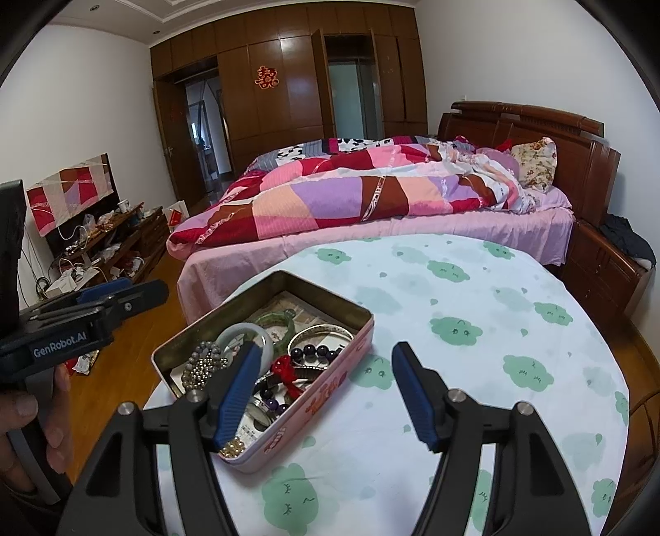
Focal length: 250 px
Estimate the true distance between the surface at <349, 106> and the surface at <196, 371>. 4129 millimeters
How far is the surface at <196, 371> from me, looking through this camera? 228 millimeters
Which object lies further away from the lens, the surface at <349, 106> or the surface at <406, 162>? the surface at <349, 106>
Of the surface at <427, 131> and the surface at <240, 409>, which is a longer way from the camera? the surface at <427, 131>
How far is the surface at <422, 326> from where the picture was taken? 283 millimeters
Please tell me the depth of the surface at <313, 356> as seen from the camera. 265 millimeters
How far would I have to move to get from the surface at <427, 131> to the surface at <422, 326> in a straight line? 3553 millimeters
